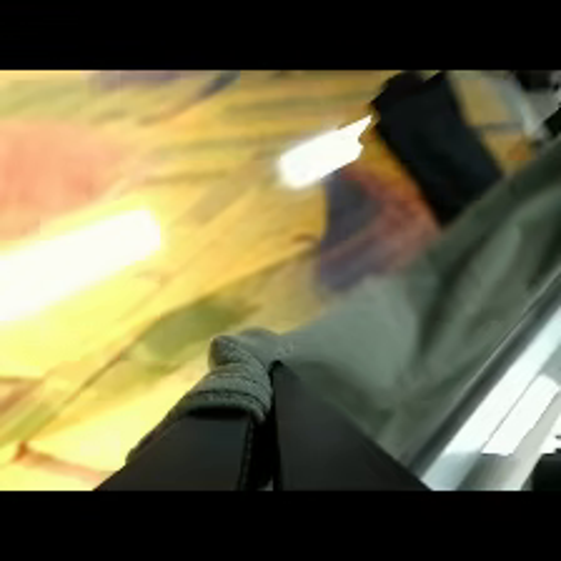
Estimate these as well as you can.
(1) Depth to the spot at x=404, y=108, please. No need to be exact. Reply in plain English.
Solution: The distance between the lens and the spot at x=404, y=108 is 85 centimeters.
